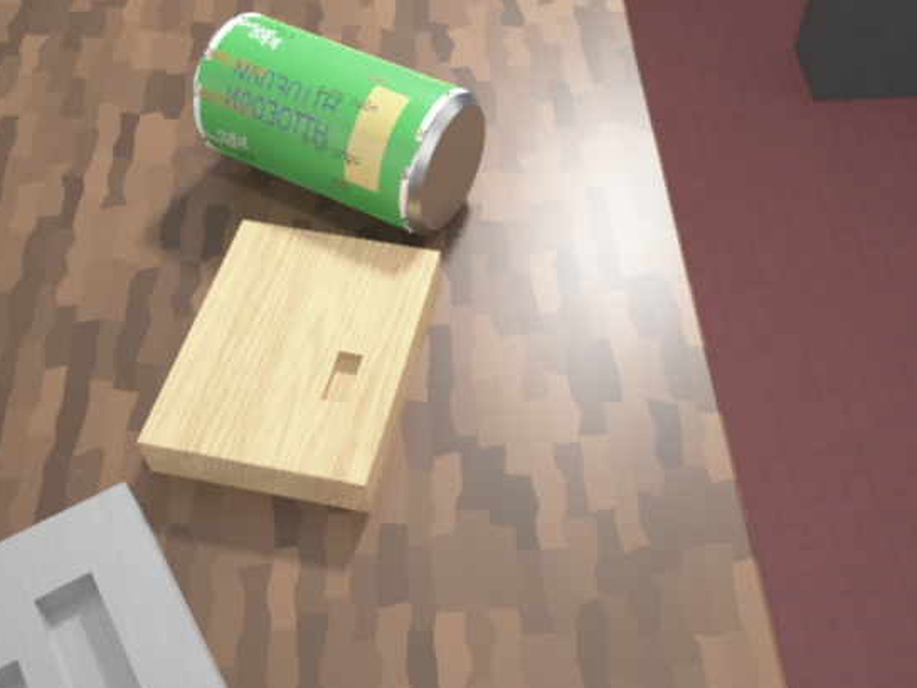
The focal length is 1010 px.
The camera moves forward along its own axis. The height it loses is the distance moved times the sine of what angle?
approximately 53 degrees
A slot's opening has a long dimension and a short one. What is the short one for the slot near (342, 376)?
approximately 1 centimetre
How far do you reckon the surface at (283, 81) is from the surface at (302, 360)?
approximately 13 centimetres
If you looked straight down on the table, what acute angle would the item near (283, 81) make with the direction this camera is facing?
approximately 59 degrees
